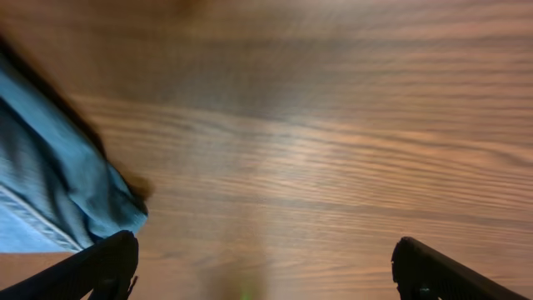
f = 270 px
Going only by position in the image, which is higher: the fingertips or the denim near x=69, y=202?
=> the denim near x=69, y=202
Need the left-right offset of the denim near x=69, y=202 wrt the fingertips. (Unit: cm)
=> left 12.0
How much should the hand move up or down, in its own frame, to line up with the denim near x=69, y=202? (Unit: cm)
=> down 2.8
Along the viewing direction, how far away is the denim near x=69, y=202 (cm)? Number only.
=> 16.3
